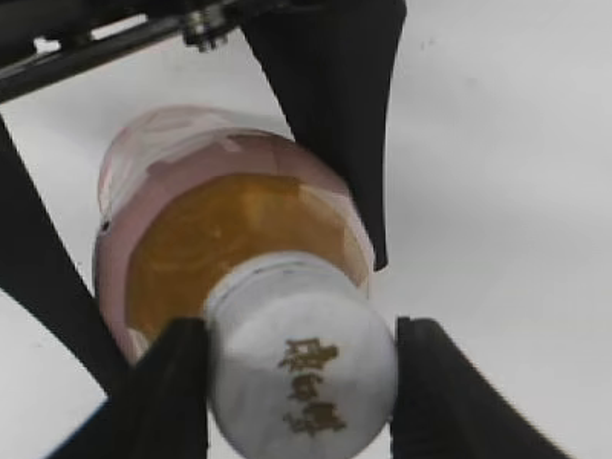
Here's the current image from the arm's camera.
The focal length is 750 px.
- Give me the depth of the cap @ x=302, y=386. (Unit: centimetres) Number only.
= 11.1
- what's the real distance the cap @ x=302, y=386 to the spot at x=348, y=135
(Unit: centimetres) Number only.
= 7.6
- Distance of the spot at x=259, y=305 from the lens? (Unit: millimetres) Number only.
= 111
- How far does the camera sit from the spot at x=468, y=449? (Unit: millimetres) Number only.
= 82
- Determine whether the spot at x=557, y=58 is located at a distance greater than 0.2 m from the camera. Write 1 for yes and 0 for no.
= 1
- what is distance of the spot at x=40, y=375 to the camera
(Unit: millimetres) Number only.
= 324
